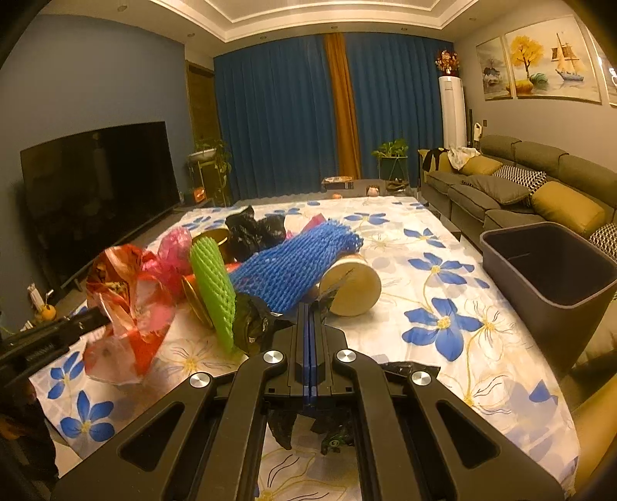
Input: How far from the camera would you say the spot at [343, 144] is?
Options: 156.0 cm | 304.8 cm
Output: 304.8 cm
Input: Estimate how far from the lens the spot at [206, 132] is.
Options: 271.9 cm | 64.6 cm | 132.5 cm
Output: 271.9 cm
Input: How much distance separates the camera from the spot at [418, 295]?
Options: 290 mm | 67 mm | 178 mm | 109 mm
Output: 290 mm
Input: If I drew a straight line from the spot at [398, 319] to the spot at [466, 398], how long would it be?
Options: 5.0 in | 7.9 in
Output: 5.0 in
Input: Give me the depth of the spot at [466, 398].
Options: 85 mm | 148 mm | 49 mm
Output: 148 mm
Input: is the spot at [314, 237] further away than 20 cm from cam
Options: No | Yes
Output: Yes
